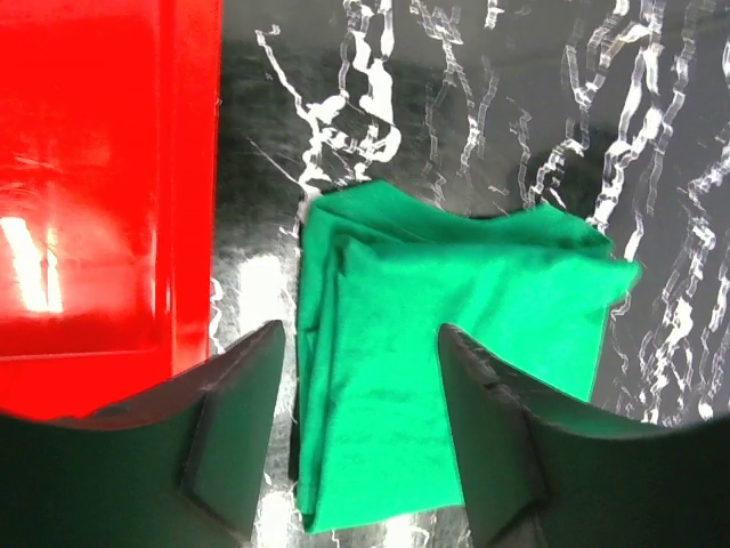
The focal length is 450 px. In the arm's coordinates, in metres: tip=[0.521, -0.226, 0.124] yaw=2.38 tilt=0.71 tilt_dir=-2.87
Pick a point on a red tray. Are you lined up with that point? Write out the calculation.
Red tray: at (110, 80)
Where the gripper would land if it went straight down: (283, 265)
Offset right in the image ~ -0.073 m
Offset up in the image ~ 0.088 m
Image right, in the arm's axes = (cos(yaw), sin(yaw)) = (cos(2.38), sin(2.38)) = (-0.724, 0.690)
Image up, in the arm's axes = (-sin(yaw), cos(yaw)) = (-0.690, -0.724)
Move = offset right * image right + offset up * image up = -0.073 * (-0.724, 0.690) + 0.088 * (-0.690, -0.724) = (-0.008, -0.114) m
New position = tip + move = (0.521, -0.226) + (-0.008, -0.114) = (0.513, -0.340) m
Distance to move = sqrt((-0.008)**2 + (-0.114)**2) = 0.114 m
Lined up (within 0.02 m)? 0.114 >= 0.02, so no
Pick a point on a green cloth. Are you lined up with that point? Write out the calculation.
Green cloth: at (396, 267)
Where the gripper would land if it went straight down: (283, 265)
Offset right in the image ~ 0.054 m
Offset up in the image ~ 0.000 m
Image right, in the arm's axes = (cos(yaw), sin(yaw)) = (cos(2.38), sin(2.38)) = (-0.724, 0.690)
Image up, in the arm's axes = (-sin(yaw), cos(yaw)) = (-0.690, -0.724)
Move = offset right * image right + offset up * image up = 0.054 * (-0.724, 0.690) + 0.000 * (-0.690, -0.724) = (-0.039, 0.037) m
New position = tip + move = (0.521, -0.226) + (-0.039, 0.037) = (0.482, -0.189) m
Distance to move = sqrt((-0.039)**2 + 0.037**2) = 0.054 m
Lined up (within 0.02 m)? 0.054 >= 0.02, so no
